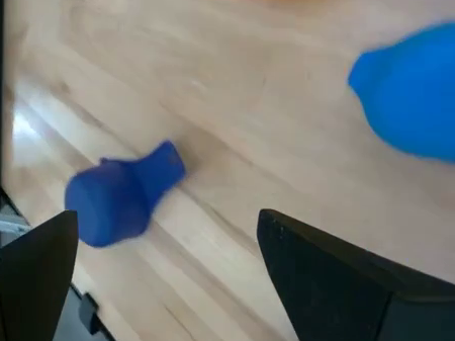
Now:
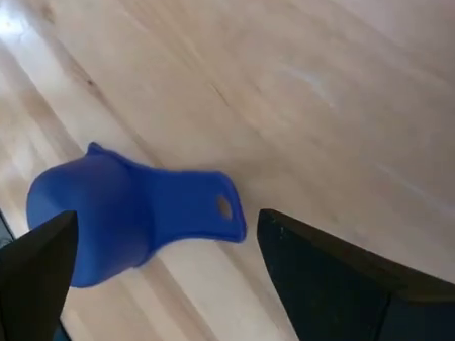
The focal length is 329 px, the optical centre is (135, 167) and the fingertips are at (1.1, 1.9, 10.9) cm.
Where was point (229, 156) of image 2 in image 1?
[172, 135]
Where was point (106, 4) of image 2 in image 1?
[100, 74]
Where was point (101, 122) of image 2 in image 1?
[108, 145]
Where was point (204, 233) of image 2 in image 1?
[168, 183]
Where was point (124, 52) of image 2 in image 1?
[114, 98]
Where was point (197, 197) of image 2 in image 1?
[162, 164]
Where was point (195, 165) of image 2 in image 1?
[156, 144]
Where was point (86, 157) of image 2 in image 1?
[99, 167]
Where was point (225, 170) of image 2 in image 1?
[171, 142]
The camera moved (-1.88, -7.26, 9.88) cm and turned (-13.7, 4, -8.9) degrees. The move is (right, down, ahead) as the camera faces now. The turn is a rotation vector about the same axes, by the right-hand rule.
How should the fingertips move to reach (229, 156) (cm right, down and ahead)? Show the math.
In image 1: (172, 135)
Lens distortion: small
Corrected for the turn = (172, 135) rotated by (13.7, -4, 8.9) degrees = (161, 58)
Disparity in y = 58 − 156 = -98 px
Pixels from centre = 58 − 167 = -109 px
Depth = (focal length × move down − pixels from centre × move ahead) ÷ disparity = (329 × (-7.26) − (-109) × 9.88) ÷ (-98) = (-2388.54 − (-1076.92)) ÷ (-98) = -1311.62 ÷ (-98) = 13.4 cm
Right of the camera = (x − centre x) × depth ÷ focal length = (229 − 135) × 13.4 ÷ 329 = 3.8 cm
Down from the camera = (y − centre y) × depth ÷ focal length = (156 − 167) × 13.4 ÷ 329 = -0.4 cm
Offset = (right, down, depth) − fingertips = (3.8, -0.4, 13.4) − (1.1, 1.9, 10.9) = (2.7, -2.3, 2.5) cm
Would closing now pinch that exact spot? no
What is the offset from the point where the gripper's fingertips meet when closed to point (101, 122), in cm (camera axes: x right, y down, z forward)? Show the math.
In image 1: (108, 145)
Lens distortion: small
Corrected for the turn = (108, 145) rotated by (13.7, -4, 8.9) degrees = (93, 57)
Disparity in y = 57 − 122 = -65 px
Pixels from centre = 57 − 167 = -110 px
Depth = (focal length × move down − pixels from centre × move ahead) ÷ disparity = (329 × (-7.26) − (-110) × 9.88) ÷ (-65) = (-2388.54 − (-1086.8)) ÷ (-65) = -1301.74 ÷ (-65) = 20.0 cm
Right of the camera = (x − centre x) × depth ÷ focal length = (101 − 135) × 20.0 ÷ 329 = -2.1 cm
Down from the camera = (y − centre y) × depth ÷ focal length = (122 − 167) × 20.0 ÷ 329 = -2.7 cm
Offset = (right, down, depth) − fingertips = (-2.1, -2.7, 20.0) − (1.1, 1.9, 10.9) = (-3.2, -4.6, 9.1) cm
Would closing now pinch that exact spot? no
